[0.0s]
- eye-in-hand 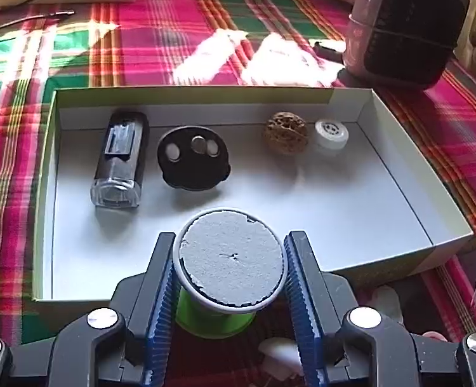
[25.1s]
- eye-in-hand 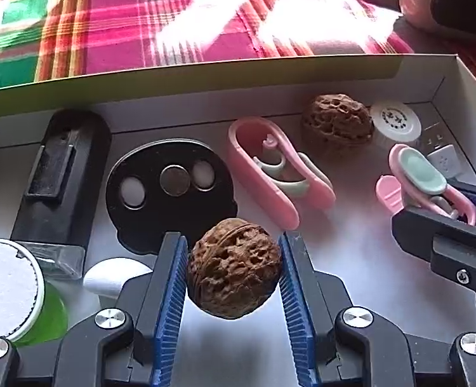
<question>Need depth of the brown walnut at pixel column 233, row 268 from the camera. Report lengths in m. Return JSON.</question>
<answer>{"result_m": 0.106}</answer>
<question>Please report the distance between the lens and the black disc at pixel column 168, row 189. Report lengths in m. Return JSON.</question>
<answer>{"result_m": 0.129}</answer>
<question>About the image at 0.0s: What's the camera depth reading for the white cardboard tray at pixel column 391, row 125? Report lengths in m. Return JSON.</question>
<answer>{"result_m": 0.279}</answer>
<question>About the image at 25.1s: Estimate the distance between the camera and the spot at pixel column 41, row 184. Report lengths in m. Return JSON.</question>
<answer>{"result_m": 0.128}</answer>
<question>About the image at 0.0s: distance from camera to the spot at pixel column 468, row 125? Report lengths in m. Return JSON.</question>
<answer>{"result_m": 0.366}</answer>
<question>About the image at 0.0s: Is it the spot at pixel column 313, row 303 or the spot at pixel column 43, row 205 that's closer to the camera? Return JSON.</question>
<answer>{"result": "spot at pixel column 313, row 303"}</answer>
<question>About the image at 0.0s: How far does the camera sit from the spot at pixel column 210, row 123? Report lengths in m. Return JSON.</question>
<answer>{"result_m": 0.277}</answer>
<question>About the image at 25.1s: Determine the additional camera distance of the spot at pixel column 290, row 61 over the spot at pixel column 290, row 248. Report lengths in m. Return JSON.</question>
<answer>{"result_m": 0.048}</answer>
